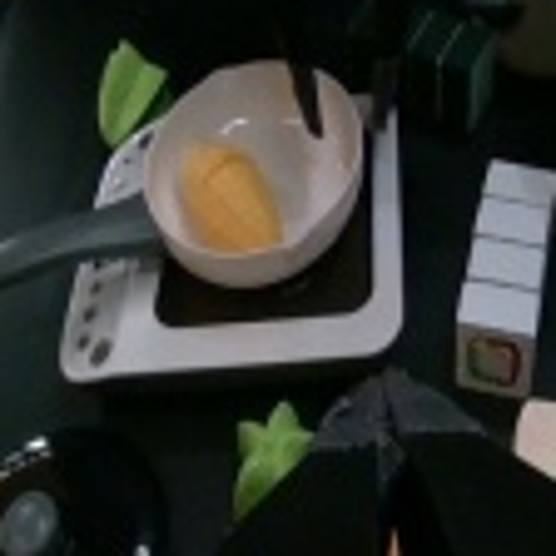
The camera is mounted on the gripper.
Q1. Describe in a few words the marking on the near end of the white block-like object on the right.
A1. A dark, roughly square outline with reddish and greenish tones

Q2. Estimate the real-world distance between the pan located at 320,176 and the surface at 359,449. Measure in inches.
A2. I'd say 12.2in.

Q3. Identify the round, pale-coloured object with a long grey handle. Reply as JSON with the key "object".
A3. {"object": "pan"}

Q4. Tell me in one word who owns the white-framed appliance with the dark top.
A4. Unknown

